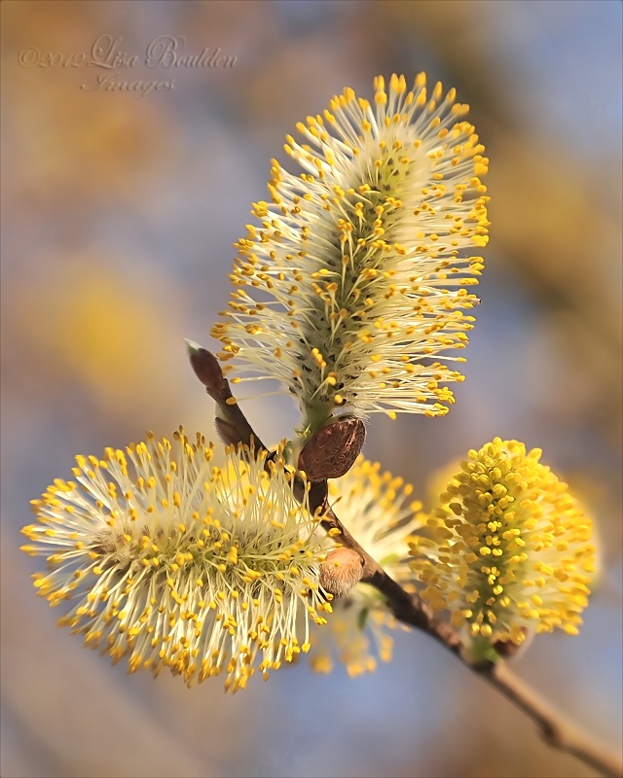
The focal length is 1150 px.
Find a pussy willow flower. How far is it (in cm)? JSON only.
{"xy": [364, 257], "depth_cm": 11.4}
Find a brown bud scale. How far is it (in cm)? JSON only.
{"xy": [333, 449], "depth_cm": 11.2}
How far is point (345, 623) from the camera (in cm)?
14.6
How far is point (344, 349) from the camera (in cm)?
11.4
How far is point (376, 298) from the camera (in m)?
0.114
